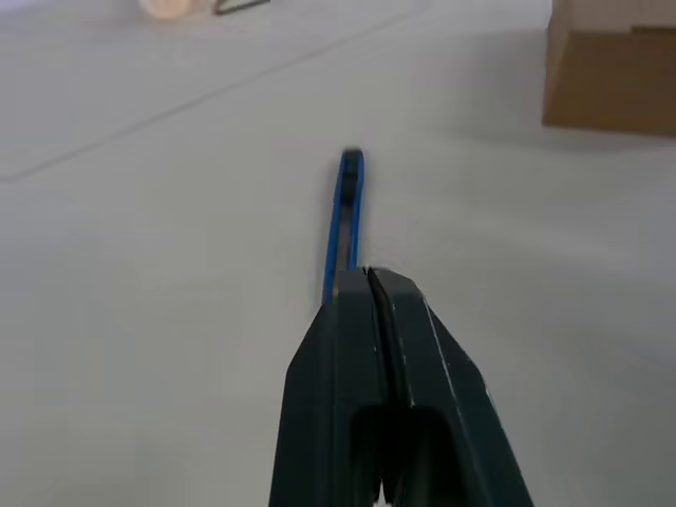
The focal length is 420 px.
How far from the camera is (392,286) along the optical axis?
7.8cm

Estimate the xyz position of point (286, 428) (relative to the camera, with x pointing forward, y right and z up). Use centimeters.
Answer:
(5.7, -0.7, -2.4)

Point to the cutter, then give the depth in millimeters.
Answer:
(349, 212), 224 millimeters

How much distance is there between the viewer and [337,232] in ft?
0.709

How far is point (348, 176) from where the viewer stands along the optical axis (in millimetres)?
240

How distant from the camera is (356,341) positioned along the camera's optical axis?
0.065 m

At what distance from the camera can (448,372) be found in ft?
0.204

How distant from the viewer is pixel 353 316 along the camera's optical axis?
7.0cm

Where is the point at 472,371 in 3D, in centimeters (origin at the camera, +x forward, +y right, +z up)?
(6.3, 2.1, -1.8)

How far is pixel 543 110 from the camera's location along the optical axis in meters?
0.277

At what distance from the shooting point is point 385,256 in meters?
0.213
